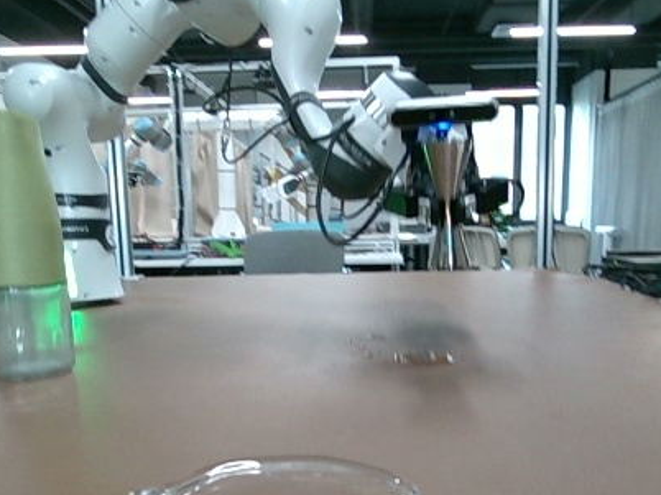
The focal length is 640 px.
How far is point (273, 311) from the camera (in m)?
1.005
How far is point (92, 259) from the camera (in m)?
1.090
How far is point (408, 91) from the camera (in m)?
0.702
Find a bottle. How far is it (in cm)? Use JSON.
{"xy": [22, 237], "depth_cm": 55.8}
